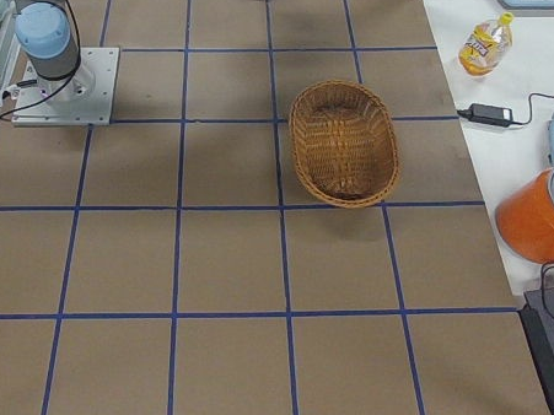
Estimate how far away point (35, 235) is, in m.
1.031
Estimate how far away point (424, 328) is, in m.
0.927
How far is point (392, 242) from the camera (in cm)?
101.5
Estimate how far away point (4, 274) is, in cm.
98.8
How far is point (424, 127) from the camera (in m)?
1.162
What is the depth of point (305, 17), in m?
1.356
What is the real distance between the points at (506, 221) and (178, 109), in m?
0.841
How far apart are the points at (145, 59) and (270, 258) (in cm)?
65.4
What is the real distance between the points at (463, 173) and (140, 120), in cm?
81.3
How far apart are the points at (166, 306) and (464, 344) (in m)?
0.610
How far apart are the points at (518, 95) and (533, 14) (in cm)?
34.4
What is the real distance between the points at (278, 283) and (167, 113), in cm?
51.1
